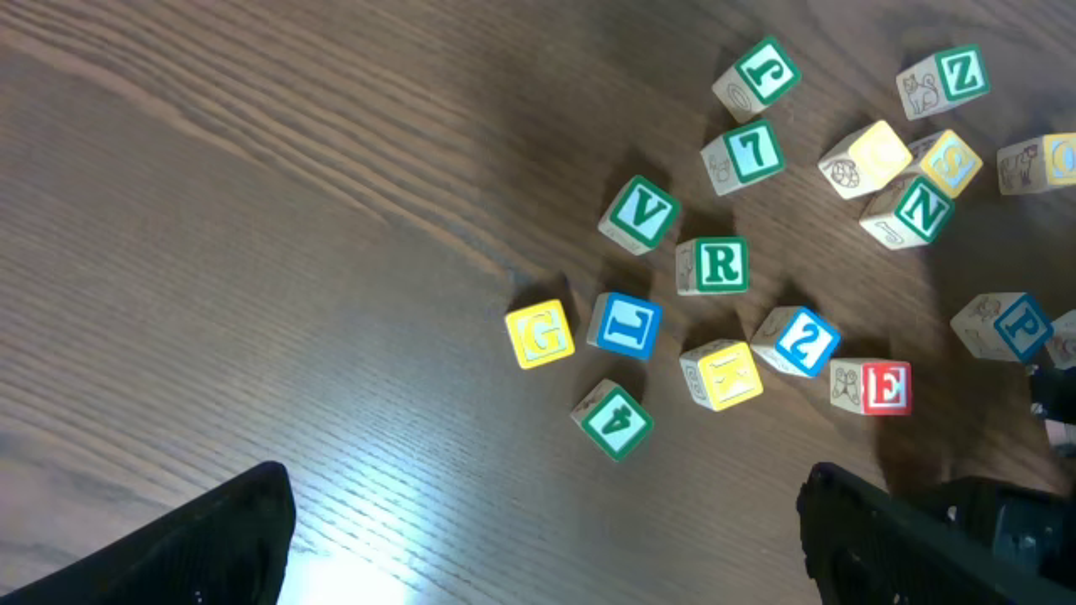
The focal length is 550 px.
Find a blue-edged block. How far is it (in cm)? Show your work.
Location: (626, 320)
Edges: (617, 351), (632, 298)
Size in the image = sqrt((632 - 617)**2 + (351 - 298)**2) = 55 px
Actual size ~ 2.9 cm
Distance from the camera = focal length * actual size / size in the image = 550 * 2.9 / 55 = 29.0 cm
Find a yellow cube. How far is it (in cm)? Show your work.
Location: (540, 333)
Edges: (531, 306), (549, 362)
Size in the image = sqrt((549 - 531)**2 + (362 - 306)**2) = 59 px
Actual size ~ 3.1 cm
Distance from the camera = focal length * actual size / size in the image = 550 * 3.1 / 59 = 28.9 cm
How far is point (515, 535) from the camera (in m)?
0.311
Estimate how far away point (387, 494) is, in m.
0.304
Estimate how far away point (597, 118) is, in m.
0.321
